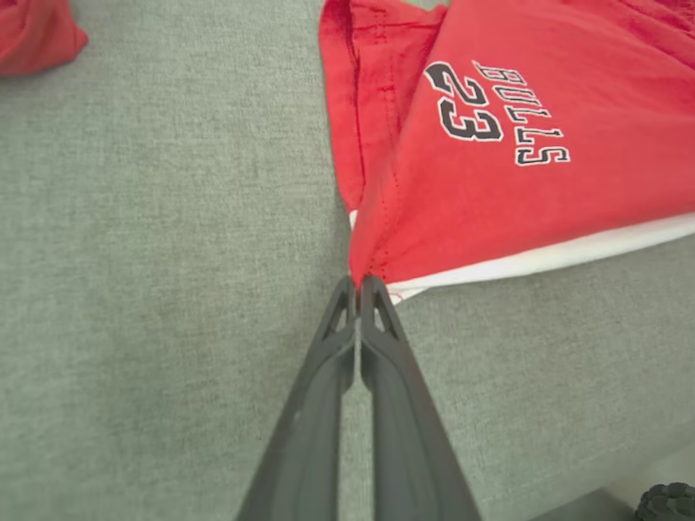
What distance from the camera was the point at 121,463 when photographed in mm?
97

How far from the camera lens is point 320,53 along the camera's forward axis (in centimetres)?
14.8

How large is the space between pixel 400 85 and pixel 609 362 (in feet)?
0.489

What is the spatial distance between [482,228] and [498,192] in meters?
0.016

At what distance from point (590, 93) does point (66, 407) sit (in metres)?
0.245

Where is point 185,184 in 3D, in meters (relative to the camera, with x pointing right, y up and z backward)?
(-0.053, 0.025, -0.116)

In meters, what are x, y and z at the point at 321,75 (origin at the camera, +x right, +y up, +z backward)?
(-0.011, 0.077, -0.144)

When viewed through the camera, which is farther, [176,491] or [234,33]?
[234,33]

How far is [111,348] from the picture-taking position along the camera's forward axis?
0.100 metres

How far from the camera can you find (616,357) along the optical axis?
0.498ft

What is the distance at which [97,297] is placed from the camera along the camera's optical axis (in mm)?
102

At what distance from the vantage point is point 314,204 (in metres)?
0.125

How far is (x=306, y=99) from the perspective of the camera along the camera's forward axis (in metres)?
0.138

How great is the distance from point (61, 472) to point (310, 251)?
9.2 cm

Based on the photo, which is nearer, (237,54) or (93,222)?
(93,222)

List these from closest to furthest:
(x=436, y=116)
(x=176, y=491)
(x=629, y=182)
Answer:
(x=176, y=491), (x=436, y=116), (x=629, y=182)

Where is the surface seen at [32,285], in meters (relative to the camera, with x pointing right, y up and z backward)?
(-0.089, -0.007, -0.098)

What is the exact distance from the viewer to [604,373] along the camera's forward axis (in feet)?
0.489

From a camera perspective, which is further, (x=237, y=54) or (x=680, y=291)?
(x=680, y=291)

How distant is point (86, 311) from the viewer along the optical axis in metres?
0.100

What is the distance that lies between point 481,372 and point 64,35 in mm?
187

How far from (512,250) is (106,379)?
14.0 centimetres

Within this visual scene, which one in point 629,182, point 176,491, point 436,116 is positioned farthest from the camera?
point 629,182
